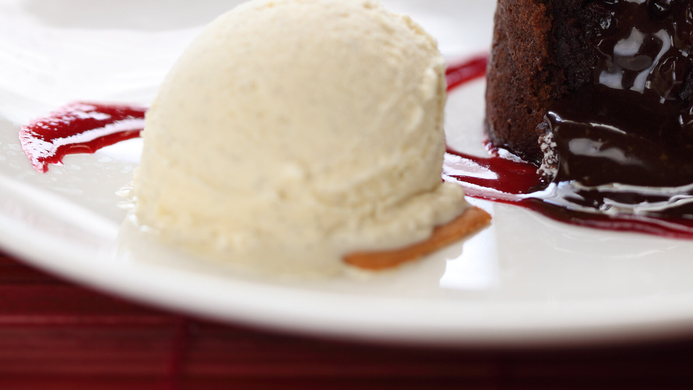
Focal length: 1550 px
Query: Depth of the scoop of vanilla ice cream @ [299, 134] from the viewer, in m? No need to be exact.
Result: around 0.26 m
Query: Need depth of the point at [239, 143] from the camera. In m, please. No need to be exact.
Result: around 0.26 m
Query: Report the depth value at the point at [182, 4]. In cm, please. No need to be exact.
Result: around 36 cm
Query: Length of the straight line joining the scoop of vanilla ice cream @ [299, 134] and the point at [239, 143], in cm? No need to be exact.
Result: around 1 cm
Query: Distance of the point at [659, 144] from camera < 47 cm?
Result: yes
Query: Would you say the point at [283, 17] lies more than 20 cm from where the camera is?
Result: yes
